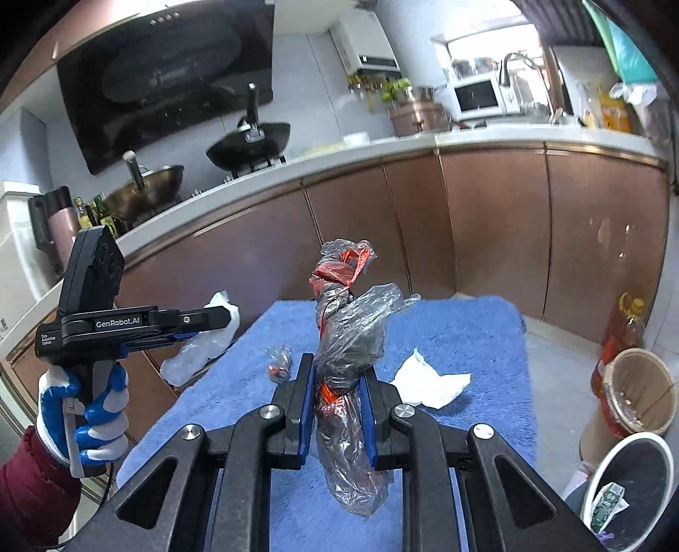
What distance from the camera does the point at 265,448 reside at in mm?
64

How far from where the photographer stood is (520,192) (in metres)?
0.66

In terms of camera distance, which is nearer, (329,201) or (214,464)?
(214,464)

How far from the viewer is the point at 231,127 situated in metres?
0.95

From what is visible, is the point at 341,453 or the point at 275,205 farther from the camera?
the point at 275,205

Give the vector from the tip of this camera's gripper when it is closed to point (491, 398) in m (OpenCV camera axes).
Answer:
(0.194, 0.093, 0.136)

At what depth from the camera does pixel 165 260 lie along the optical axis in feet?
1.75

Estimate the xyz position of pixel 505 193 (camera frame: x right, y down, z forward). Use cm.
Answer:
(58.9, -35.2, 71.2)

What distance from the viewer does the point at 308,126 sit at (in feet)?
3.72

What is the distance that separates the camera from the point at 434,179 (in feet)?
2.96

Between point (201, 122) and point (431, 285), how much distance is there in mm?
1258

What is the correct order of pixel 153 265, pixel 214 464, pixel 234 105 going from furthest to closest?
pixel 234 105
pixel 153 265
pixel 214 464

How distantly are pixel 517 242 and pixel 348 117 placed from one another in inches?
42.88

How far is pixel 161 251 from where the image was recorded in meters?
0.52

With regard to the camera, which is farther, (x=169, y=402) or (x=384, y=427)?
(x=169, y=402)

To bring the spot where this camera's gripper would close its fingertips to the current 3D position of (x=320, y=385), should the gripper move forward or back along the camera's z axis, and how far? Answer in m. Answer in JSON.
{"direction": "back", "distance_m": 0.025}

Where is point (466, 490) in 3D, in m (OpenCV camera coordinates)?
(0.037, 0.055, 0.051)

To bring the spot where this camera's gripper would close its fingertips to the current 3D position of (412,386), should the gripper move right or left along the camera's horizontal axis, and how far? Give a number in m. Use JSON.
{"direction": "right", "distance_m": 0.096}

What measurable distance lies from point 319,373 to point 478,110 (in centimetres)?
155.4

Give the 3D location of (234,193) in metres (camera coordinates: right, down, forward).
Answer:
(-0.245, -0.246, 0.568)

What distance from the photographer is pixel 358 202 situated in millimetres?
764

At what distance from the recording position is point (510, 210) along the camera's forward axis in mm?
726

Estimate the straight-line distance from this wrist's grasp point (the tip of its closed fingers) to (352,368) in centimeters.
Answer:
3.1

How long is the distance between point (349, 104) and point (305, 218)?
1.02 metres

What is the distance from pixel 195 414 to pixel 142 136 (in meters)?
1.15

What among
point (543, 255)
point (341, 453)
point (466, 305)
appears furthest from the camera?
point (543, 255)

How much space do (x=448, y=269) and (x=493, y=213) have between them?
0.35 metres
